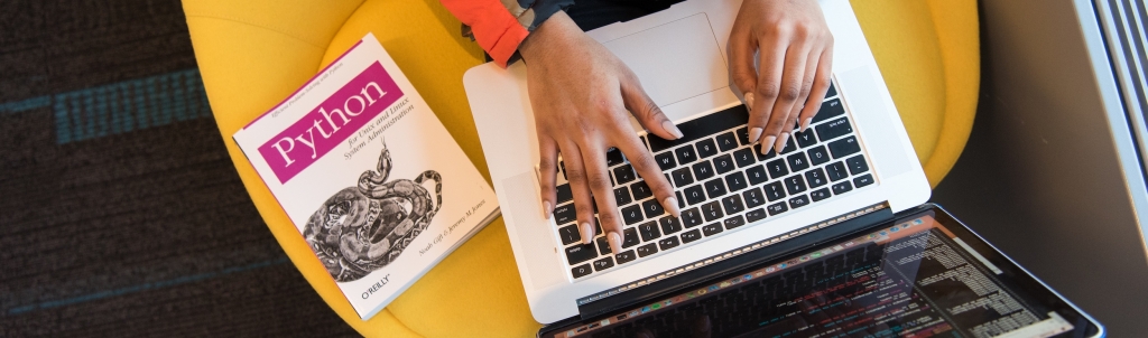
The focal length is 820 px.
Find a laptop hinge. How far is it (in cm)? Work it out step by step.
Position in the image: (731, 262)
Endpoints: (580, 310), (890, 209)
Size in the image = √((890 - 580)² + (310 - 209)²) = 326 px
True size ≈ 29.3 cm
Distance from the camera = focal length × true size / size in the image = 820 × 29.3 / 326 = 73.7 cm
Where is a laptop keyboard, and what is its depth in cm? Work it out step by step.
Position in the image: (716, 186)
Endpoints: (558, 236), (857, 140)
Size in the image = √((857 - 558)² + (236 - 140)²) = 314 px
True size ≈ 28.5 cm
Distance from the camera = focal length × true size / size in the image = 820 × 28.5 / 314 = 74.4 cm
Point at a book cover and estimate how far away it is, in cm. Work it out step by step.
Position in the image: (368, 177)
Endpoints: (307, 83), (429, 269)
Size in the image = √((429 - 307)² + (269 - 83)²) = 222 px
True size ≈ 21.7 cm
Distance from the camera = focal length × true size / size in the image = 820 × 21.7 / 222 = 80.2 cm
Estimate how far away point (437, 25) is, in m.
0.858
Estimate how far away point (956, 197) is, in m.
0.942
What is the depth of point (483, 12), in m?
0.750
